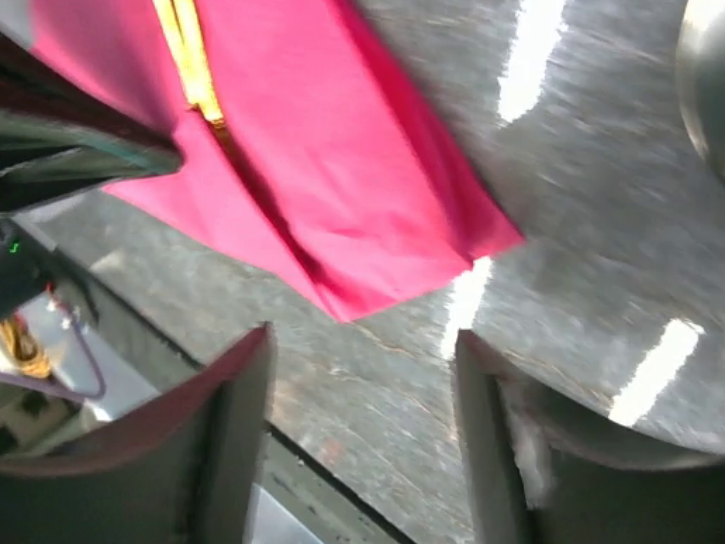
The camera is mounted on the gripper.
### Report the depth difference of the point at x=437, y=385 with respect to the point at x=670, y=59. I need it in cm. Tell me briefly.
11.7 centimeters farther.

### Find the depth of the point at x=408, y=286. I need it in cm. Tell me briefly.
Approximately 18.2 centimeters.

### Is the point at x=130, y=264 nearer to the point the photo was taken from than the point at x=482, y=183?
nope

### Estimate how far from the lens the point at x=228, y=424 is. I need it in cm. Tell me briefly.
I'd estimate 10.4 centimeters.

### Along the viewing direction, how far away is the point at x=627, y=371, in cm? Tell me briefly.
Roughly 15.2 centimeters from the viewpoint.

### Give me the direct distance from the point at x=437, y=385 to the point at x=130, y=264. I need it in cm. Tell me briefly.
~26.0 centimeters

